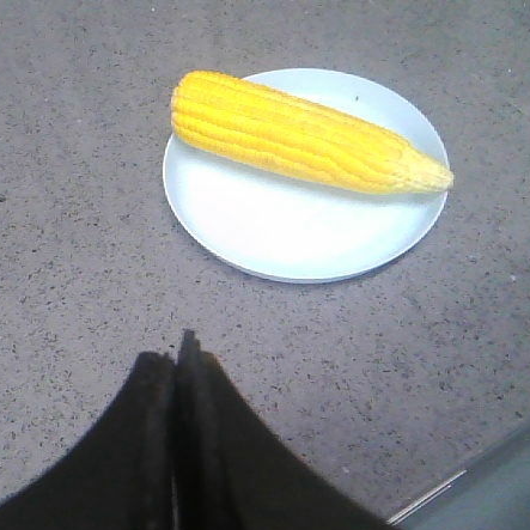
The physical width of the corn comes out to 1.8 inches.
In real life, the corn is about 7.0 inches long.
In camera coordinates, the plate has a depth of 14.9 inches.
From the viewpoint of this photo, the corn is 14.5 inches away.
